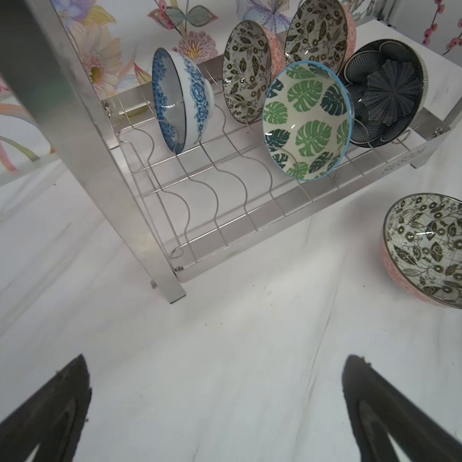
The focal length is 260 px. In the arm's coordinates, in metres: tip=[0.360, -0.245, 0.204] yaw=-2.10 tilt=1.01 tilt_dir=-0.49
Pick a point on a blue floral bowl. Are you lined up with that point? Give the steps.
Blue floral bowl: at (183, 92)
Where the gripper would land if it went straight down: (226, 385)
Offset right in the picture ≈ -0.038 m
Offset up in the picture ≈ 0.261 m
Picture right, in the arm's axes = (cos(yaw), sin(yaw)) = (cos(-2.10), sin(-2.10)) = (-0.505, -0.863)
Picture up, in the arm's axes = (-sin(yaw), cos(yaw)) = (0.863, -0.505)
Move = offset right × picture right + offset up × picture up = -0.038 × (-0.505, -0.863) + 0.261 × (0.863, -0.505) = (0.244, -0.099) m
Goal = tip + move = (0.360, -0.245) + (0.244, -0.099) = (0.604, -0.344) m
Distance to move = √(0.244² + (-0.099)²) = 0.263 m
Lined up (within 0.02 m)? 0.263 ≥ 0.02, so no
